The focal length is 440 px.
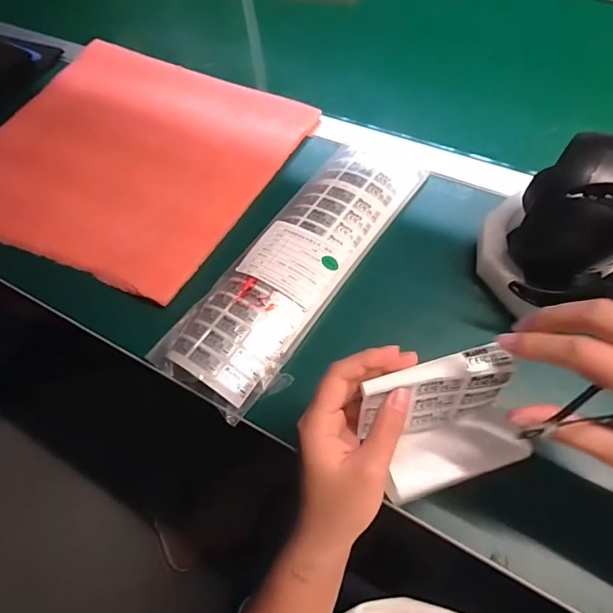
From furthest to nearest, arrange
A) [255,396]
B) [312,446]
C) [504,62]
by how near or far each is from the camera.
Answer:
[504,62]
[255,396]
[312,446]

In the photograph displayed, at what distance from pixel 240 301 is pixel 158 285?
10.0 cm

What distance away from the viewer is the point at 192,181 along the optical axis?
540 mm

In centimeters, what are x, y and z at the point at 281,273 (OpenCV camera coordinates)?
(-2.5, -3.3, 43.2)

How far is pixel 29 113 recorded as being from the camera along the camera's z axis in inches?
24.48

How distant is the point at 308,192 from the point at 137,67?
0.363 meters

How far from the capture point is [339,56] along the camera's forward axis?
1.066 metres

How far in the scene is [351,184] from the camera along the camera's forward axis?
48.0 centimetres

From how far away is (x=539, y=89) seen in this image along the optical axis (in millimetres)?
835

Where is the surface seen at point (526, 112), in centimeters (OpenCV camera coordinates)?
(45.2, -39.8, 87.8)

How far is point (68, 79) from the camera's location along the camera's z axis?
2.118 ft

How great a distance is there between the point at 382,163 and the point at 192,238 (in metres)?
0.233

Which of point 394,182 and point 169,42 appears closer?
point 394,182

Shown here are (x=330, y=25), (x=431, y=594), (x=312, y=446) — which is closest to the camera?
(x=312, y=446)

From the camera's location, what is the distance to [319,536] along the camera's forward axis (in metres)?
0.276

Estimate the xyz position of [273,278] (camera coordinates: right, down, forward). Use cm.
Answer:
(-3.3, -2.8, 42.9)

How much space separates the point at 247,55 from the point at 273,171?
0.765 m

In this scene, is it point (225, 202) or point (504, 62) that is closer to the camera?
point (225, 202)

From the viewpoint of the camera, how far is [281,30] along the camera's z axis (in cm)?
105.9

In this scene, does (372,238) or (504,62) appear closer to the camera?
(372,238)

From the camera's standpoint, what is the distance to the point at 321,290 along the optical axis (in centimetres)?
42.8

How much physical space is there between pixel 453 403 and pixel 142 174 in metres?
0.457

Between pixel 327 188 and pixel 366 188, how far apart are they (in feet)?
0.144
